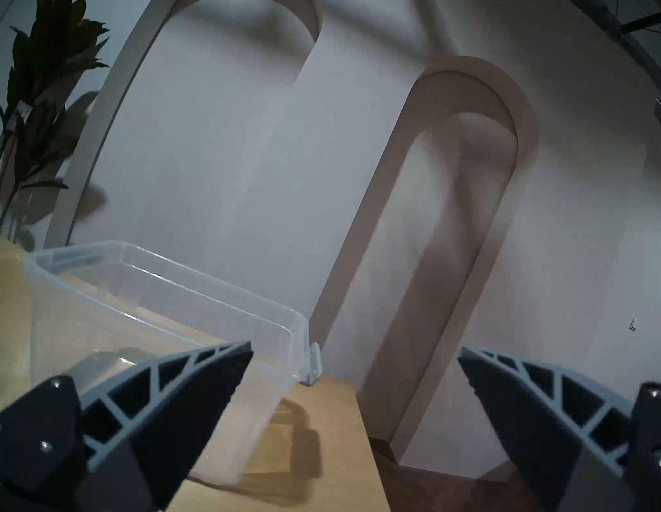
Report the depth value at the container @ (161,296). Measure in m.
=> 0.43 m
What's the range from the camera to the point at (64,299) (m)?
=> 0.24 m
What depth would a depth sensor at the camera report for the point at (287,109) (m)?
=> 1.38 m
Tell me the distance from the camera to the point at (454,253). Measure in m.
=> 1.75 m
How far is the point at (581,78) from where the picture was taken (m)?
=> 1.54 m
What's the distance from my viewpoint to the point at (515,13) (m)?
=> 1.46 m
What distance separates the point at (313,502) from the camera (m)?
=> 0.33 m
